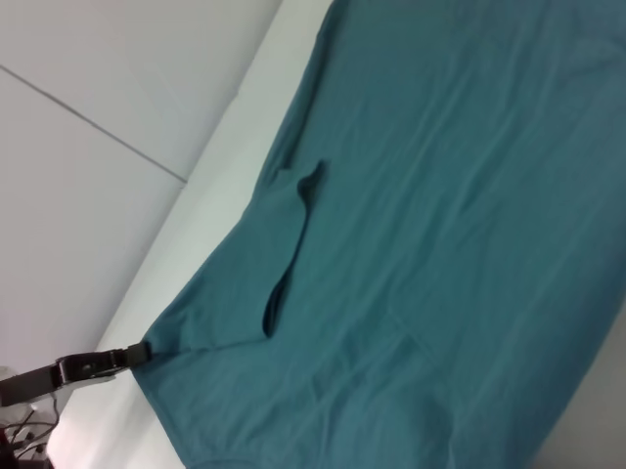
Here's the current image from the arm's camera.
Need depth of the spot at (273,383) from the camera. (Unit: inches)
16.4 inches
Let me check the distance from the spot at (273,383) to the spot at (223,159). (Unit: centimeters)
48.3 centimeters
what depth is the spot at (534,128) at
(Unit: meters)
0.336 meters
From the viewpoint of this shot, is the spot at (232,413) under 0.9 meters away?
Yes
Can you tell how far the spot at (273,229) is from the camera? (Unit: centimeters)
54.5 centimeters
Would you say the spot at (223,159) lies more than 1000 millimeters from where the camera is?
No
